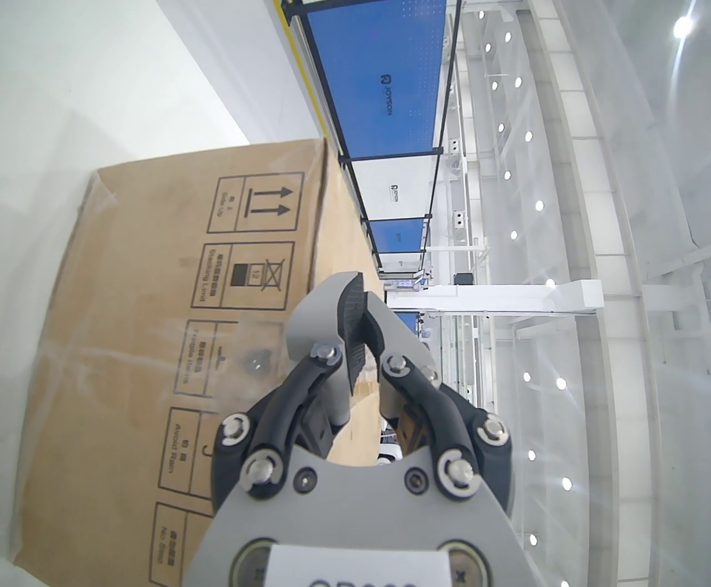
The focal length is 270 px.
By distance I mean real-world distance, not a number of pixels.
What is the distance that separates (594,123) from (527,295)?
210.98 inches

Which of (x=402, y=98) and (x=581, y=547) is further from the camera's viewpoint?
(x=581, y=547)

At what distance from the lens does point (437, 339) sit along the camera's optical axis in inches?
384.81

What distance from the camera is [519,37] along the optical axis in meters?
8.151

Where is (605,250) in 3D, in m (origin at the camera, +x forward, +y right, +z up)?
(6.551, 6.255, 1.089)

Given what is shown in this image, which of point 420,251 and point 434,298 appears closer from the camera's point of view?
point 420,251

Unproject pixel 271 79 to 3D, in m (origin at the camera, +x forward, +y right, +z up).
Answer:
(1.494, -0.540, 1.247)

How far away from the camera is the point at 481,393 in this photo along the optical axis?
918.1 cm

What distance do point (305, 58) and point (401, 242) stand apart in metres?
3.273

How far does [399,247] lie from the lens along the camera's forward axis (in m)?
5.084

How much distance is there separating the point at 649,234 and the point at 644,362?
3183 millimetres

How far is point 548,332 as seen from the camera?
8.179 metres

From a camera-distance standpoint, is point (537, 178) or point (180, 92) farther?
point (537, 178)

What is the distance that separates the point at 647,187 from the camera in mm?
6018

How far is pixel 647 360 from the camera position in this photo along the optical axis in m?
5.973

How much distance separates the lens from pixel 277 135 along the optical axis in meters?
1.597

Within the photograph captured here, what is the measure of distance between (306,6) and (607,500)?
1016.0 cm

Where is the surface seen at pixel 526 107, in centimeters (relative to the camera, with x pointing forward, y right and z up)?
(825.4, 529.1, 606.8)

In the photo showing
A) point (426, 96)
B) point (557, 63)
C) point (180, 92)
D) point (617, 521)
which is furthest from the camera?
point (557, 63)

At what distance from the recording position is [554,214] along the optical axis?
773.0 centimetres

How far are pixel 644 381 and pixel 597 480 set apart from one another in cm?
276.5

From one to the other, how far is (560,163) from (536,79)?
3.016 metres

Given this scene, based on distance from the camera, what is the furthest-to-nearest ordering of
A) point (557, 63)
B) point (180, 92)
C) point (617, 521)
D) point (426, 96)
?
point (557, 63), point (617, 521), point (426, 96), point (180, 92)
